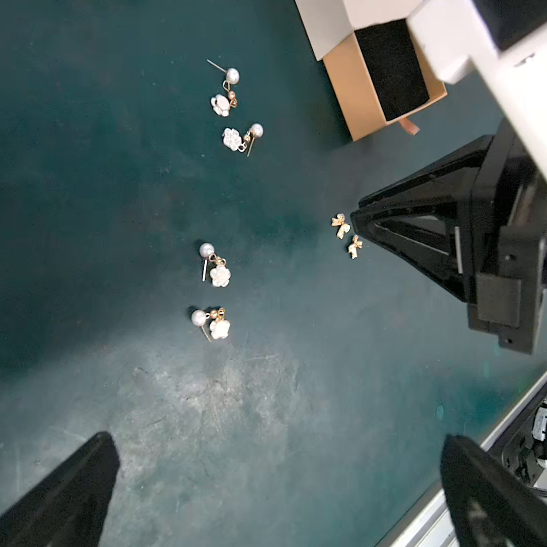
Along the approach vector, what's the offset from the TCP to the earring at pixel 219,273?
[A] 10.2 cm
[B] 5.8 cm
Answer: A
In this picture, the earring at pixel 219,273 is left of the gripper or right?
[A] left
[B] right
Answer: A
